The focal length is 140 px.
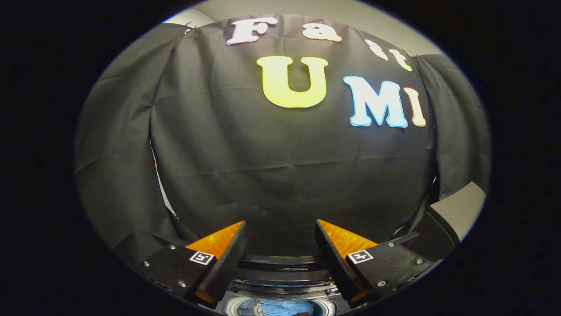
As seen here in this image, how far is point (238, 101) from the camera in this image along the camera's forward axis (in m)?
0.522

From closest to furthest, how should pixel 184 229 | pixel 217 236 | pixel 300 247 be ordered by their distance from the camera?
pixel 217 236 < pixel 184 229 < pixel 300 247

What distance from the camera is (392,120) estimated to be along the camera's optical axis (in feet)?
1.821

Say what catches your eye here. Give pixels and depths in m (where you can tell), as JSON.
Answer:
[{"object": "side curtain", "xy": [114, 176]}, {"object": "black cloth wall", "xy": [285, 166], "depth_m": 0.620}, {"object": "washing machine", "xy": [285, 281]}]

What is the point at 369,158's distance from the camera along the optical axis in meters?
0.622

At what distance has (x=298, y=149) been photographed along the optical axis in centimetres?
61.3

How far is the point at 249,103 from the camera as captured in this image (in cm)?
53.7

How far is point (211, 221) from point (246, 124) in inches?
21.40

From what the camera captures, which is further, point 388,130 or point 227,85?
point 388,130

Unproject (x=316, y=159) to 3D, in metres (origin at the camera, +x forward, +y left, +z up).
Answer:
(0.628, -0.141, 0.020)

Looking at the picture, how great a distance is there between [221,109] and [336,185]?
653mm

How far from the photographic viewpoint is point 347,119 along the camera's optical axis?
590 millimetres

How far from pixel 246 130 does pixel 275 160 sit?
0.621 feet

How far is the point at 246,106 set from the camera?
538 millimetres

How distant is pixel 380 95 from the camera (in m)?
0.533

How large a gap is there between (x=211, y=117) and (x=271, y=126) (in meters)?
0.255

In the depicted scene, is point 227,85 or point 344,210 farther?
point 344,210

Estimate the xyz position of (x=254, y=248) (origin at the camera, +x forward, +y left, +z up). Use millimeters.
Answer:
(693, 176, -568)
